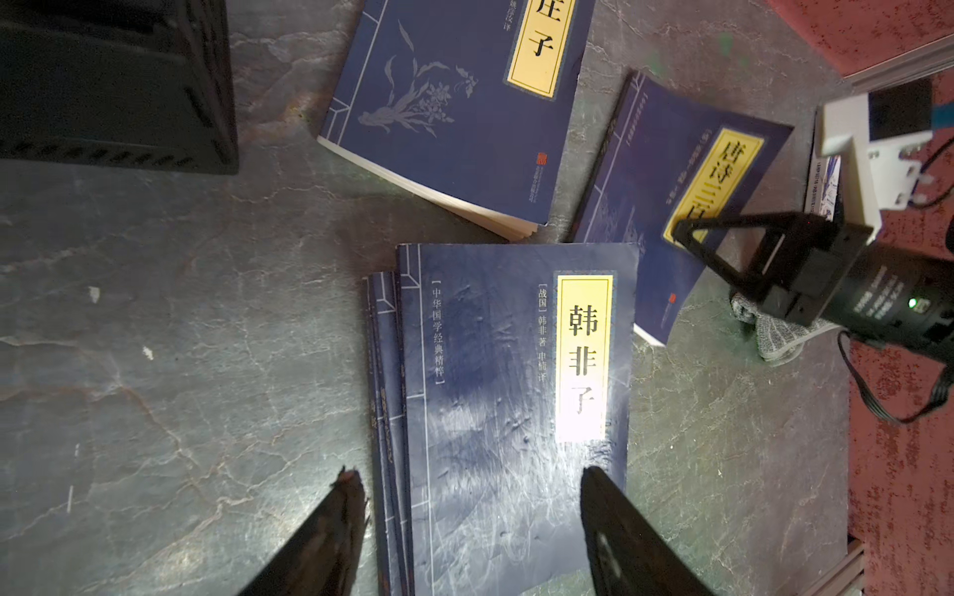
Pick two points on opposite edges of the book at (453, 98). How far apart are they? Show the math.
Actual size ≈ 13.3 cm
Endpoints: (341, 74), (568, 123)
Size in pixels = √((568 − 341)² + (123 − 74)²) = 232 px
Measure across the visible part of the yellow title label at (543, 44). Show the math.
Actual size ≈ 3.2 cm
Endpoints: (517, 38), (564, 49)
Size in pixels = √((564 − 517)² + (49 − 38)²) = 48 px
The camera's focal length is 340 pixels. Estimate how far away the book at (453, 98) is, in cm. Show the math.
Distance = focal length × actual size / size in pixels = 340 × 13.3 / 232 = 19.5 cm
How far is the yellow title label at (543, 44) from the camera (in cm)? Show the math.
Distance = focal length × actual size / size in pixels = 340 × 3.2 / 48 = 22.7 cm
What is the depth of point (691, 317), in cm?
33.1
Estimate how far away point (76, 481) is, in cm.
13.4
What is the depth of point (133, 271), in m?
0.142
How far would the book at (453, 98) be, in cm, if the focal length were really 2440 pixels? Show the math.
Distance = focal length × actual size / size in pixels = 2440 × 13.3 / 232 = 139.9 cm
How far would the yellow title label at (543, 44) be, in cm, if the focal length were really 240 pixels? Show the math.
Distance = focal length × actual size / size in pixels = 240 × 3.2 / 48 = 16.0 cm
